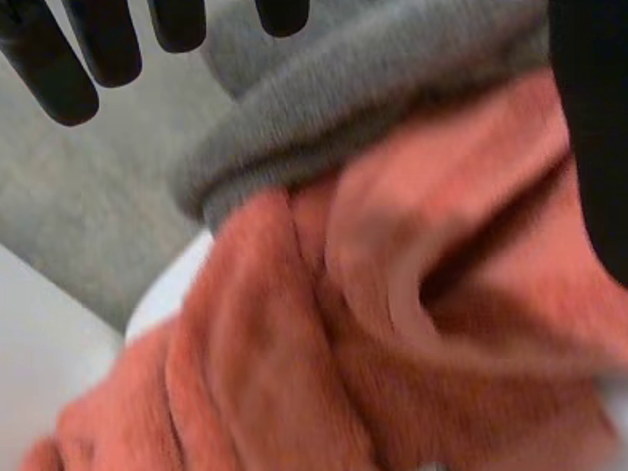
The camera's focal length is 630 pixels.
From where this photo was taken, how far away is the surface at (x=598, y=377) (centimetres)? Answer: ~18.0cm.
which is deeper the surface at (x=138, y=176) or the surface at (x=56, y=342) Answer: The surface at (x=138, y=176).
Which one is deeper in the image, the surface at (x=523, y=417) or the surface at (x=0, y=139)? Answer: The surface at (x=0, y=139).
